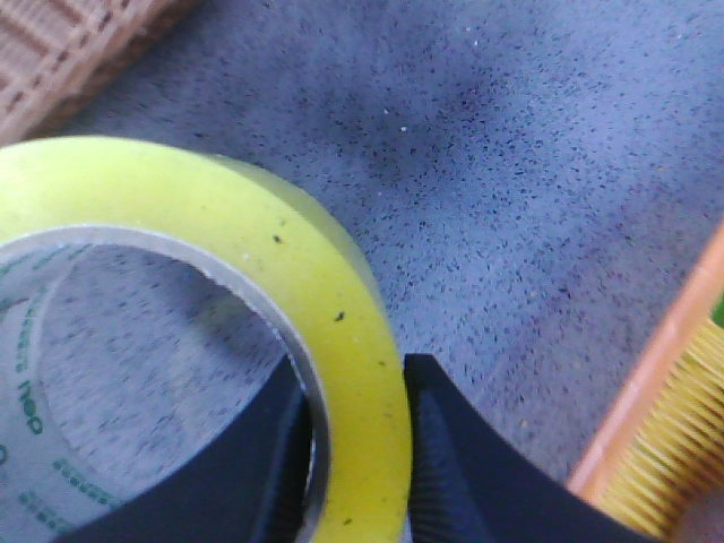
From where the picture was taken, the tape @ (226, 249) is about 9 cm away.
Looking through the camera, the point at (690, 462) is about 23 cm away.
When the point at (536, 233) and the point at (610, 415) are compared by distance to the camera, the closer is the point at (610, 415).
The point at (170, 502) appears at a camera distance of 6 cm.
